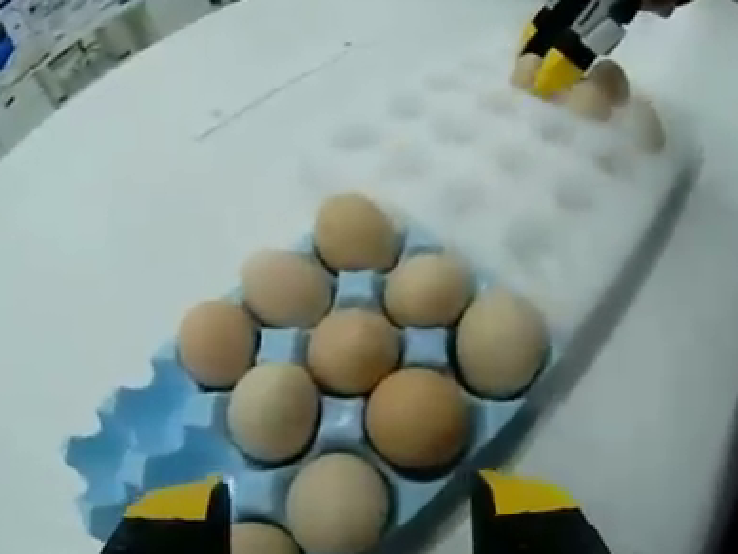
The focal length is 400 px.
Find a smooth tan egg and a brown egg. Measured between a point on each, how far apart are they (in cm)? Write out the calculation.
Smooth tan egg: pixel (339, 494), depth ~ 13.2 cm
Brown egg: pixel (356, 343), depth ~ 16.4 cm
Offset in the image plane ~ 5.2 cm
Depth offset = 16.4 - 13.2 = 3.2 cm
Distance = sqrt(offset in the image plane**2 + depth offset**2) = sqrt(5.2**2 + 3.2**2) = 6.1 cm
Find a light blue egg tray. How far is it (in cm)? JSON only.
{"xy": [162, 436], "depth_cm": 17.7}
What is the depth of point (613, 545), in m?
0.130
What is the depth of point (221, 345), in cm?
18.6
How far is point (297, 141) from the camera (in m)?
0.349
